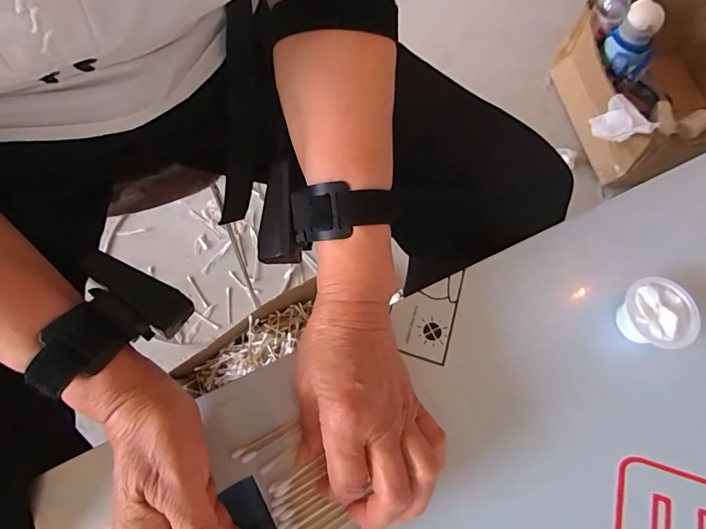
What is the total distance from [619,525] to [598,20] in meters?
1.00

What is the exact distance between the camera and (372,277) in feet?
0.92

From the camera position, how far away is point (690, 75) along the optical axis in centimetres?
107.6

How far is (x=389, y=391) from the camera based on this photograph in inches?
10.45

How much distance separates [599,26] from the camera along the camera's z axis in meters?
0.96

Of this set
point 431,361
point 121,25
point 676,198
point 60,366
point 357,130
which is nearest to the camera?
point 121,25

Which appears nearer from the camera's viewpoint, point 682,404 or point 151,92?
point 151,92

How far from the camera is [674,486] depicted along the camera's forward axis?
0.30 meters

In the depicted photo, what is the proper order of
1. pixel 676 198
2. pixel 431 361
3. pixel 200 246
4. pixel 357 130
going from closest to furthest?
pixel 357 130, pixel 431 361, pixel 676 198, pixel 200 246

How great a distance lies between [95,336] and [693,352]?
42.5cm

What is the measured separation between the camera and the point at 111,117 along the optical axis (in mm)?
272

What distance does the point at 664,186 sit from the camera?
41.4 cm

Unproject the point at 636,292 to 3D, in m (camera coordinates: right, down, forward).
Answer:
(0.211, 0.022, 0.334)

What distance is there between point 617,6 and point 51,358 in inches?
45.61

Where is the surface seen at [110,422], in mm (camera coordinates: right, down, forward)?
(-133, 87, 234)

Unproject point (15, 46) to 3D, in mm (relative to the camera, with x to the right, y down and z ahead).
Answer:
(-126, -81, 166)

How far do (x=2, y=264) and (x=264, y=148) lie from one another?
7.83 inches

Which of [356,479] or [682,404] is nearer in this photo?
[356,479]

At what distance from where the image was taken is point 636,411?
328mm

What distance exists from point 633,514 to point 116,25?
411 millimetres

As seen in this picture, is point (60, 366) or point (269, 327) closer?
point (60, 366)

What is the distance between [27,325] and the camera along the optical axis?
223mm

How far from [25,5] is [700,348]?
45.9 cm
